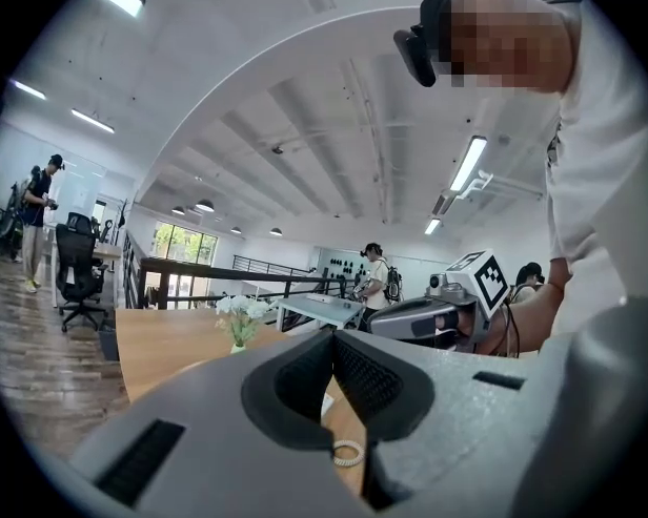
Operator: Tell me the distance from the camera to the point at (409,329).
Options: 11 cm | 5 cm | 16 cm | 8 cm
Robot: 16 cm
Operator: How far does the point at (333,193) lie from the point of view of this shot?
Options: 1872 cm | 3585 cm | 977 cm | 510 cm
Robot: 510 cm
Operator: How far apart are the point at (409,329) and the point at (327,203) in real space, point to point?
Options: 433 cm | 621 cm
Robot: 621 cm
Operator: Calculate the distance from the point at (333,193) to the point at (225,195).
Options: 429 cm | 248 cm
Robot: 429 cm
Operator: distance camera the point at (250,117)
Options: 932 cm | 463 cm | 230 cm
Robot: 230 cm
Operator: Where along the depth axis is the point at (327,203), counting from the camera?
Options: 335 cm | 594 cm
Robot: 594 cm
